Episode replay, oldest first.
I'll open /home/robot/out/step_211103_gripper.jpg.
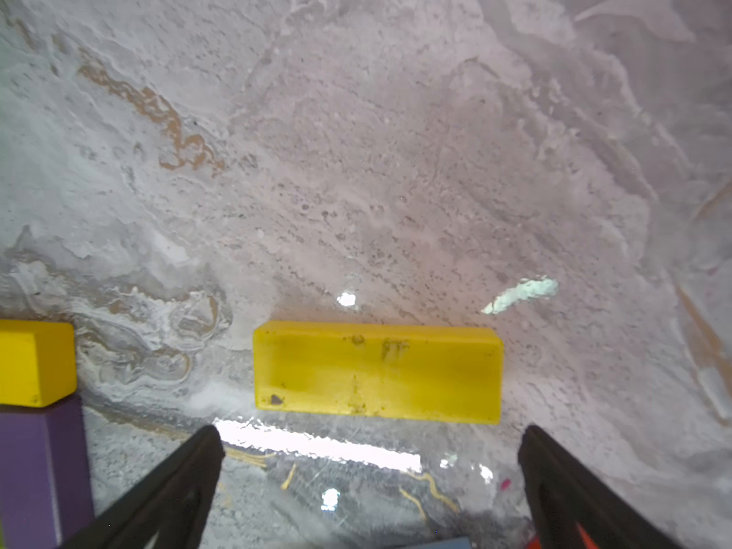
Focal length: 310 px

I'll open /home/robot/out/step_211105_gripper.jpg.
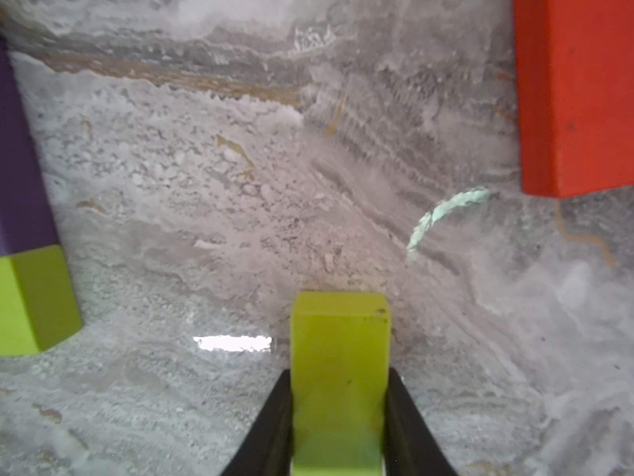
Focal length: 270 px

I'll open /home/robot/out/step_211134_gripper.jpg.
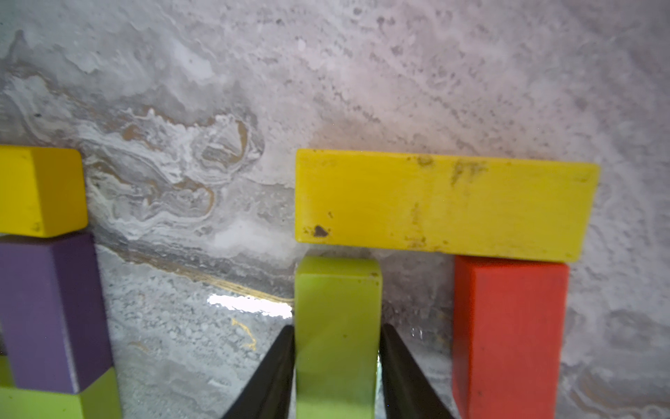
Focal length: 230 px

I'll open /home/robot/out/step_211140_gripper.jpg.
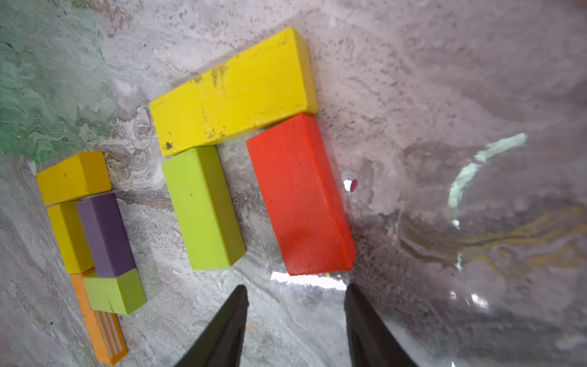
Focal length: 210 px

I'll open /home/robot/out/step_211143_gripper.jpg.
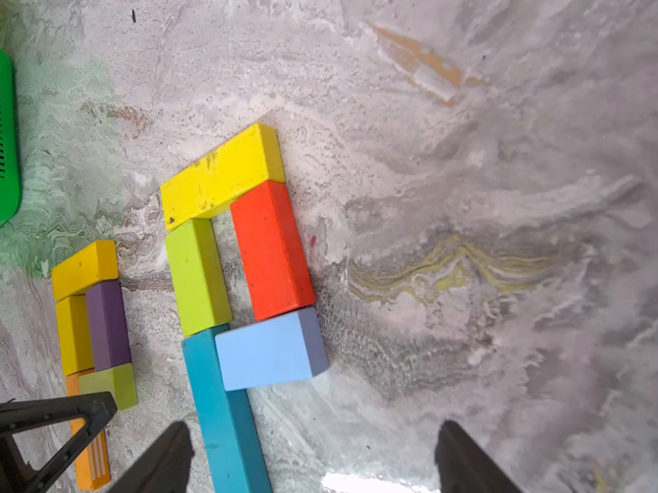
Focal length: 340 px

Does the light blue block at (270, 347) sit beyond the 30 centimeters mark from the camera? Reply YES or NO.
NO.
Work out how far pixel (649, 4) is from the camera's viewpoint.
Approximately 10.7 centimeters.
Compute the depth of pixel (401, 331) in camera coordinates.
Approximately 14.6 centimeters.
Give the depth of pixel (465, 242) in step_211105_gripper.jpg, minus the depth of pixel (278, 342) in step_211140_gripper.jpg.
-3.6 centimeters.
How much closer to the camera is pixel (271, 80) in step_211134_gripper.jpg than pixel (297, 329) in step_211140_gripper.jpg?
3.0 centimeters.
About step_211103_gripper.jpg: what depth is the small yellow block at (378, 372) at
Approximately 11.2 centimeters.
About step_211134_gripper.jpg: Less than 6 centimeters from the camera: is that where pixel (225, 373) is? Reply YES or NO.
NO.
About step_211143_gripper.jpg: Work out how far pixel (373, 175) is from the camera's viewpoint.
Approximately 15.3 centimeters.
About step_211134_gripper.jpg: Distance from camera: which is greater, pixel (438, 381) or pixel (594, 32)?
Pixel (438, 381).
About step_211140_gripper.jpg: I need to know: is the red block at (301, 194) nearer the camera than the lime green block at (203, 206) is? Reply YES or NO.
YES.
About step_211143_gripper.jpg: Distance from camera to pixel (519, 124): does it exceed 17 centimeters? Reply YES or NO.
NO.
